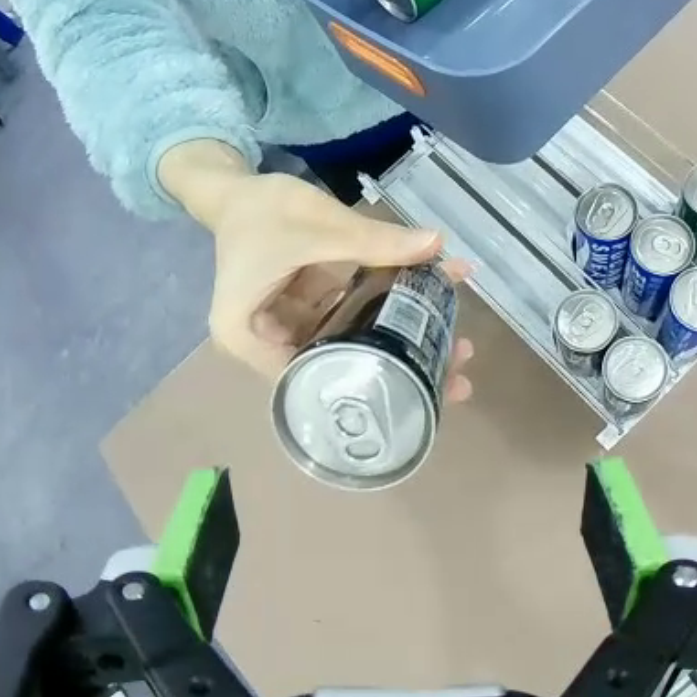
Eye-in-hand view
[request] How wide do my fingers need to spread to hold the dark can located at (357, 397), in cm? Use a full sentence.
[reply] Side to side, the width of the dark can located at (357, 397) is about 4.7 cm.
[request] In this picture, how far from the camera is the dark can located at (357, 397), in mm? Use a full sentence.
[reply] The depth of the dark can located at (357, 397) is 196 mm.
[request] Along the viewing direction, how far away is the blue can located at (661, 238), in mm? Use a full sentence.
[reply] The distance between the lens and the blue can located at (661, 238) is 494 mm.
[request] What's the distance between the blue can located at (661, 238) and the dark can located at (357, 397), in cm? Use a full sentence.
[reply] The straight-line distance between the blue can located at (661, 238) and the dark can located at (357, 397) is 37.2 cm.
